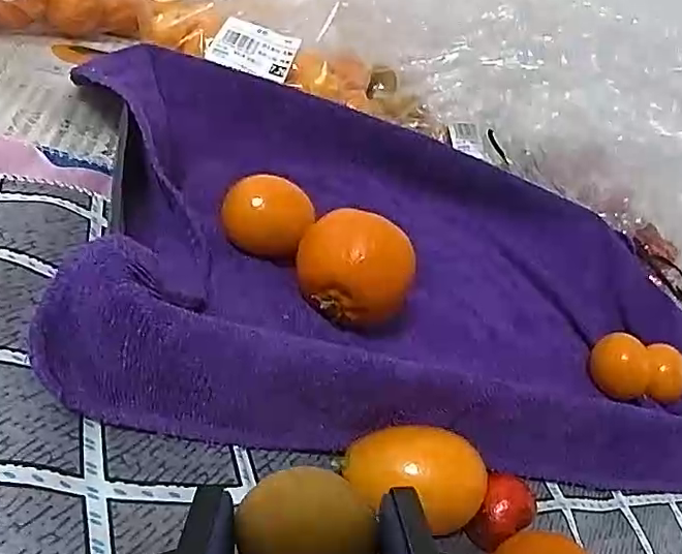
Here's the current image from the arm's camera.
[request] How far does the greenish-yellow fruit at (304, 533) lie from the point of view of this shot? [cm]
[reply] 10.4 cm
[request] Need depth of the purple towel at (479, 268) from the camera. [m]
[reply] 0.338 m
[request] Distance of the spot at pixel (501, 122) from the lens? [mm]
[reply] 424 mm
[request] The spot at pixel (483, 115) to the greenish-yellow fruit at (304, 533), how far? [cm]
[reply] 36.9 cm
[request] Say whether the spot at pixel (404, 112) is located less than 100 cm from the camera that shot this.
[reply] Yes
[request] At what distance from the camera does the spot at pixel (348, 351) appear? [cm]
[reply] 16.9 cm
